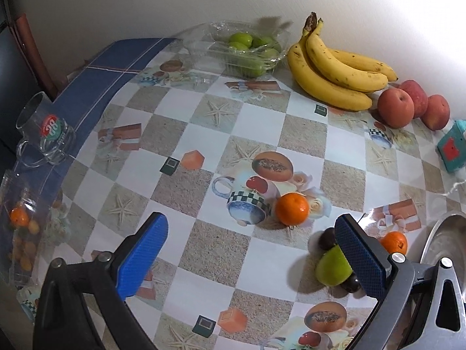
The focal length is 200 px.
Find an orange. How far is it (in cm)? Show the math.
Pixel: (292, 208)
Edges: (277, 216), (307, 201)
Size in the image = √((307 - 277)² + (216 - 201)²) = 34 px
Physical size ≈ 3.6 cm
Depth = focal length × physical size / size in the image = 200 × 3.6 / 34 = 21.2 cm
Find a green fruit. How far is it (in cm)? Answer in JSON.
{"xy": [332, 270], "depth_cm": 15.9}
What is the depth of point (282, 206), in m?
0.203
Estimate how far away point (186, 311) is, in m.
0.160
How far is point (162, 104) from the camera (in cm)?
30.1
